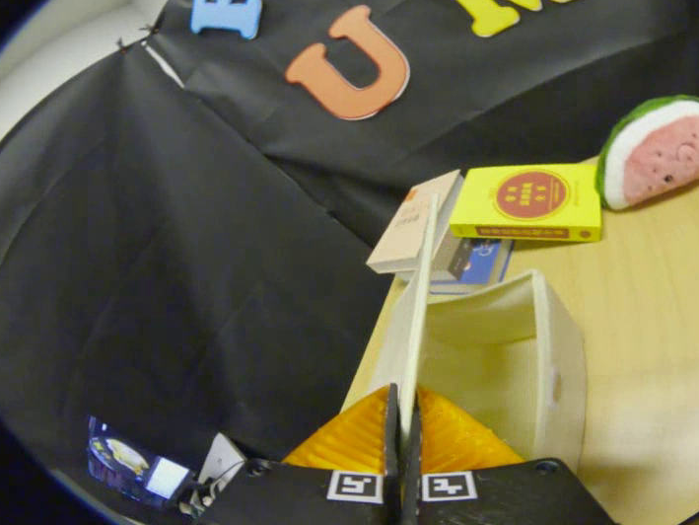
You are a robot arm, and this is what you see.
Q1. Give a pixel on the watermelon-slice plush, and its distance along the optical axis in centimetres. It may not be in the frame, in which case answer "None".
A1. <669, 152>, 24.9 centimeters

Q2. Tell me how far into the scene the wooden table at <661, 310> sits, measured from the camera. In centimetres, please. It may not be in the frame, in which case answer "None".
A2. 24.5

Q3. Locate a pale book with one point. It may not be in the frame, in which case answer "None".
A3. <413, 226>

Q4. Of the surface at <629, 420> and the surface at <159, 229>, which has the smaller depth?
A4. surface at <629, 420>

